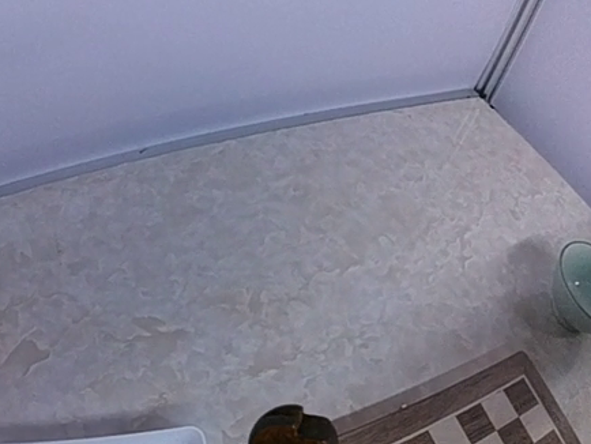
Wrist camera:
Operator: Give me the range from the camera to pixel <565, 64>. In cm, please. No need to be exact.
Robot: 71 cm.
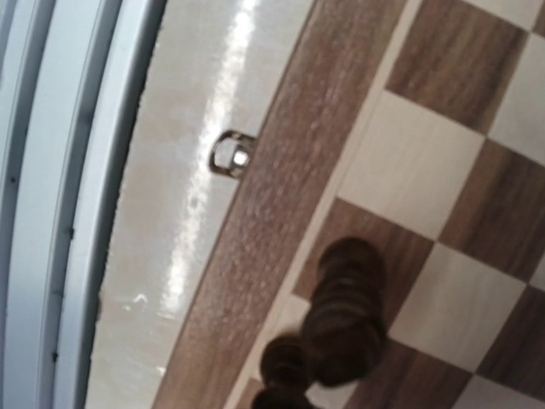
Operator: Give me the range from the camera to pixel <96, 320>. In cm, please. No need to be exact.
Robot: 17 cm.
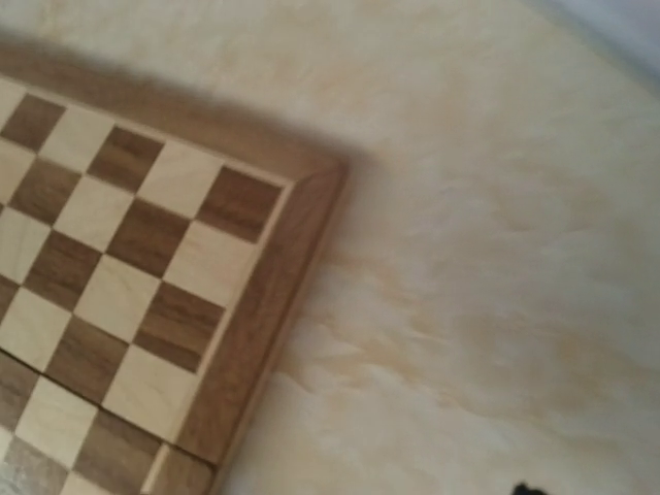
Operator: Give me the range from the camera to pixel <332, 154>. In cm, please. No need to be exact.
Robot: 27 cm.
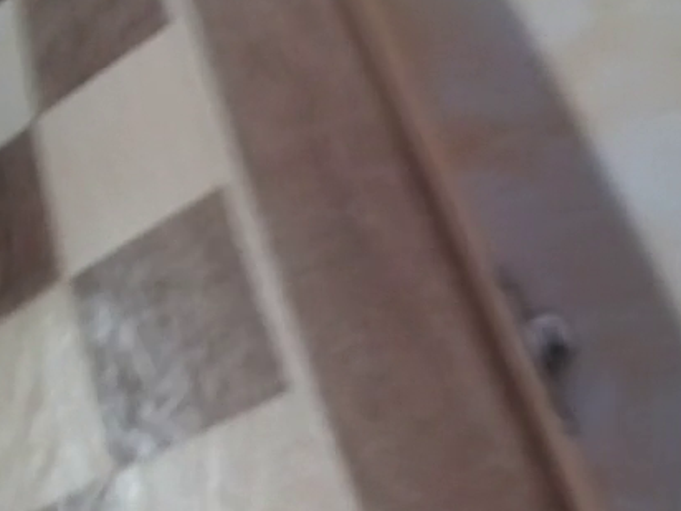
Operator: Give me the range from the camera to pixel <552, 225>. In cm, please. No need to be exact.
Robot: 11 cm.
